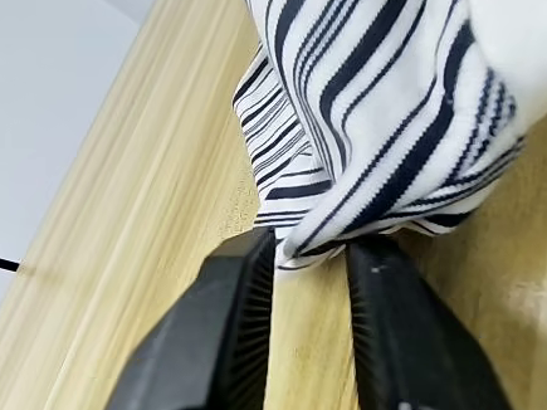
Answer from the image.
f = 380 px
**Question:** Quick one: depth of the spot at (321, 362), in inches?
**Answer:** Around 3.9 inches

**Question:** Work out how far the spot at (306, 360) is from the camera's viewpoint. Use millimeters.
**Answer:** Around 105 millimeters

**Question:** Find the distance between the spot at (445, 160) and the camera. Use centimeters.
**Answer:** Around 7.4 centimeters

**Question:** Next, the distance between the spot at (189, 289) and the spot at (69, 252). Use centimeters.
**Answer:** Around 39.6 centimeters

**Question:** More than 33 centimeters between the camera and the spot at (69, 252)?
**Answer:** Yes

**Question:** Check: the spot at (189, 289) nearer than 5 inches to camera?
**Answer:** Yes

